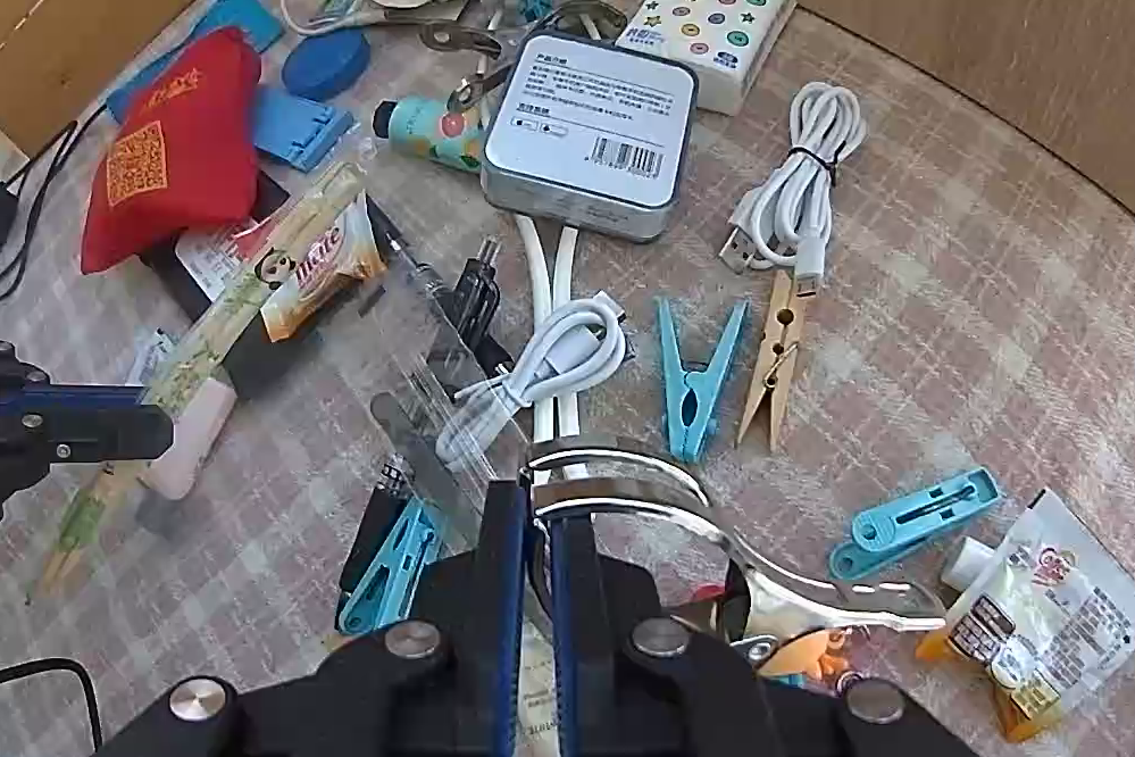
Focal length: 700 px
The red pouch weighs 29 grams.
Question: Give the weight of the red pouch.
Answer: 29 grams

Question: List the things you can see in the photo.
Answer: There are clothes pegs, bundled white cables, a metal tin, a red pouch, wrapped chopsticks, a small tube, a spouted pouch, a patterned white box and some blue plastic items on a checked cloth.

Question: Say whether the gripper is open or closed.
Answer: The gripper is nearly closed, with only a narrow gap between its jaws.

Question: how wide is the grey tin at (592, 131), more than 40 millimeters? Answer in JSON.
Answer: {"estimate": true}

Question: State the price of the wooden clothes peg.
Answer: Can't tell from the photo.

